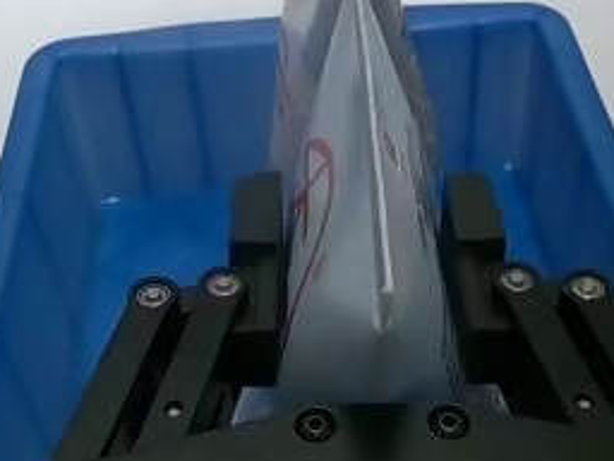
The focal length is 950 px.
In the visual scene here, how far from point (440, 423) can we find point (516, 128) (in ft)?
0.781

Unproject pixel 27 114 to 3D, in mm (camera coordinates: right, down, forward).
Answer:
(-93, -39, 315)

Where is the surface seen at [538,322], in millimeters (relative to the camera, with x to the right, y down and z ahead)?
(36, 14, 151)

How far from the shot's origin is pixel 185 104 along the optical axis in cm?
34.8

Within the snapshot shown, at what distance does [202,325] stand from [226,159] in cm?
21.5

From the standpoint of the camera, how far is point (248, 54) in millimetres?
334

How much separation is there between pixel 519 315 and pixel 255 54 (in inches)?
8.02

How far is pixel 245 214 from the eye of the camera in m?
0.168

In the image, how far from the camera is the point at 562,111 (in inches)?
11.76

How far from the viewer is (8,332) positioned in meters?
0.264

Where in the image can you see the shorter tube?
(356, 118)

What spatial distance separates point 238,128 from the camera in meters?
0.355

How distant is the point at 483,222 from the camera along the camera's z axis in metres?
0.166

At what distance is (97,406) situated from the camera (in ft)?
0.475
